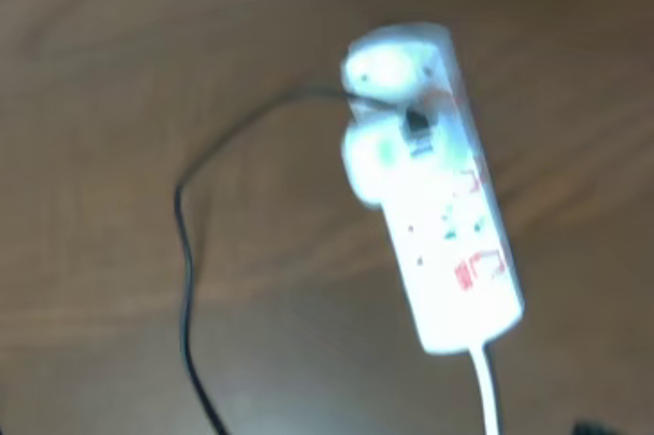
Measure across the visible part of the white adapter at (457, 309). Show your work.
Actual size ≈ 6.8 cm
Edges: (416, 322), (520, 292)
Apparent size = √((520 - 416)² + (322 - 292)²) = 108 px
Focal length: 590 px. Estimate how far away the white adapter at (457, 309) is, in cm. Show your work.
Distance from the camera = focal length × actual size / apparent size = 590 × 6.8 / 108 = 37.1 cm
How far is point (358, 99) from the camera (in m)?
0.389
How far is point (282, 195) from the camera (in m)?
0.427
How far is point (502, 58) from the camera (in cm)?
39.6
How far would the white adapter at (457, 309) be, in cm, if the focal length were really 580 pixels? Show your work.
Distance from the camera = focal length × actual size / apparent size = 580 × 6.8 / 108 = 36.5 cm
